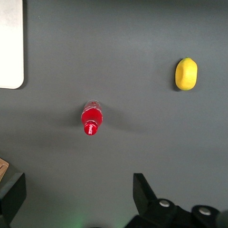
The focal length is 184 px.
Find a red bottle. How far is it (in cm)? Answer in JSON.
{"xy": [91, 117], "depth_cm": 40.6}
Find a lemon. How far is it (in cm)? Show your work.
Pixel: (185, 74)
Edge pixels: (185, 90), (187, 57)
Span in the image = √((187 - 185)² + (90 - 57)²) = 33 px
True span ≈ 8.6 cm
Depth = focal length · true span / span in the image = 184 · 8.6 / 33 = 48.0 cm
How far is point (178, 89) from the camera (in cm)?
52.9
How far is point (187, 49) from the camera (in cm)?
50.0
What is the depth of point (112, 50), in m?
0.510
